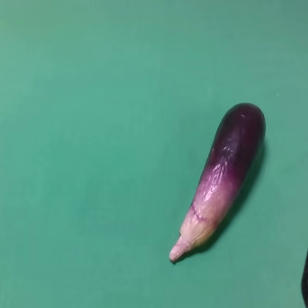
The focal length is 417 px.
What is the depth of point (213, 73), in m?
0.463
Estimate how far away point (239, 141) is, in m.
0.368
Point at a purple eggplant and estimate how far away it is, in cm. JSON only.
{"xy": [223, 177], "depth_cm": 35.7}
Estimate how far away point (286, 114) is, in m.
0.440
